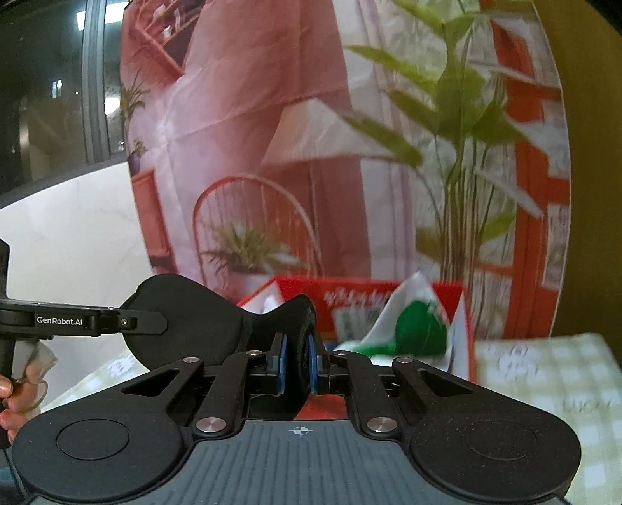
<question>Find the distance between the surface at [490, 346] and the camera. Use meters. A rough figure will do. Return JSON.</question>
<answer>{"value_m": 0.41}</answer>
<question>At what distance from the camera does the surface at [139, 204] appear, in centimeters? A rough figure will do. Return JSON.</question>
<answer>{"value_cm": 95}</answer>
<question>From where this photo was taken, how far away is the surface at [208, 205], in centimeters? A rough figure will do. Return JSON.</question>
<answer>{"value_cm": 76}</answer>
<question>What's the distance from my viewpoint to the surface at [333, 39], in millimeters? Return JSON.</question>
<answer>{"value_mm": 424}</answer>
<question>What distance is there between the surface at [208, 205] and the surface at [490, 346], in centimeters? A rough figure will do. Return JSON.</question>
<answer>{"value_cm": 74}</answer>
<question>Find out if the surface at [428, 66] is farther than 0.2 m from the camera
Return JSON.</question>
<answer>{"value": true}</answer>
